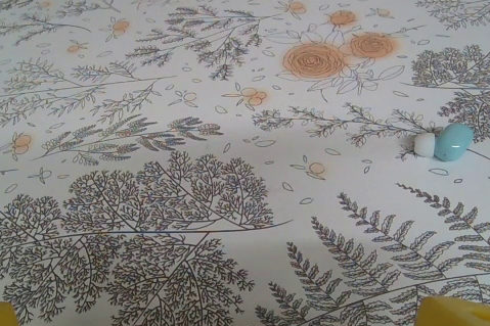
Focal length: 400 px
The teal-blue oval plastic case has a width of 2 centimeters.
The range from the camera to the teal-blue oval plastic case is 19 centimeters.
